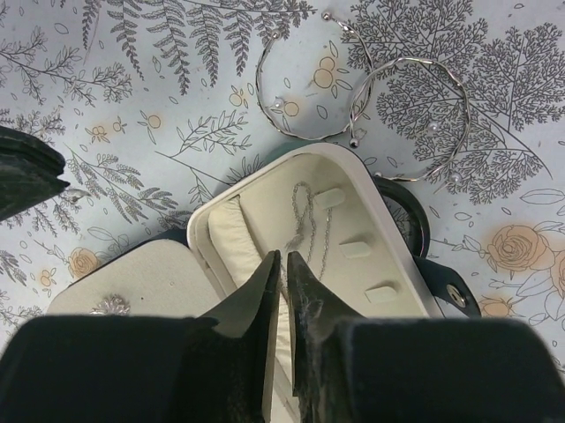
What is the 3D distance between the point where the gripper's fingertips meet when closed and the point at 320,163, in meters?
0.045

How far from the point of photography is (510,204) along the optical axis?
0.184 metres

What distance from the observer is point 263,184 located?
0.175m

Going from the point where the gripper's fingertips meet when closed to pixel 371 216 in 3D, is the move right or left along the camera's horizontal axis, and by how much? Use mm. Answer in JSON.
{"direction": "right", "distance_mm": 36}

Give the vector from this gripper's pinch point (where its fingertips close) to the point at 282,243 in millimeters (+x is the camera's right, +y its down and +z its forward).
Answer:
(-1, -3, 37)

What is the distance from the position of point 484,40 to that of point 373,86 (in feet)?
0.185

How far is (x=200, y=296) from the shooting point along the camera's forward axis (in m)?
0.199

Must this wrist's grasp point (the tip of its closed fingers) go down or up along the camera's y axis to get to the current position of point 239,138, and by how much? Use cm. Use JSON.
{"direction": "up", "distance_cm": 6.4}

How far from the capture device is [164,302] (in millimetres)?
199

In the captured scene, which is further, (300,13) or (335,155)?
(300,13)

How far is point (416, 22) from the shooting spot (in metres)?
0.174

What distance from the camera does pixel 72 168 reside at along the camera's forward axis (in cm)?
23.6

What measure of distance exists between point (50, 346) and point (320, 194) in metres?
0.137

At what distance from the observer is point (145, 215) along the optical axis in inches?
9.15

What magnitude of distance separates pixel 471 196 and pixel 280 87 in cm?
12.2

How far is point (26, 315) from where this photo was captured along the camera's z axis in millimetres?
277

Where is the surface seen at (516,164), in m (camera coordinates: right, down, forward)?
(0.120, -0.027, 0.179)

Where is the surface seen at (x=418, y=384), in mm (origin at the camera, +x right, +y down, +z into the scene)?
(12, 15, 31)

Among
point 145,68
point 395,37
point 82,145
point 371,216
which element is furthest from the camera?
point 82,145

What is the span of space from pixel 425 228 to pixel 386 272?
0.150ft

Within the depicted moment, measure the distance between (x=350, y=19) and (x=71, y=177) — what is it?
0.676ft

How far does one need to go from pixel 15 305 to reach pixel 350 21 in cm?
32.3

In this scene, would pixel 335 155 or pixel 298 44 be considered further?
pixel 298 44

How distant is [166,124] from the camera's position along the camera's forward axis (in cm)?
21.5

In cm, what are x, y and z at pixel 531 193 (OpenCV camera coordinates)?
(13.0, -1.2, 18.0)

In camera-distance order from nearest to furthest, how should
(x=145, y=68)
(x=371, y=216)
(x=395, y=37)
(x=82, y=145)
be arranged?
(x=371, y=216) → (x=395, y=37) → (x=145, y=68) → (x=82, y=145)
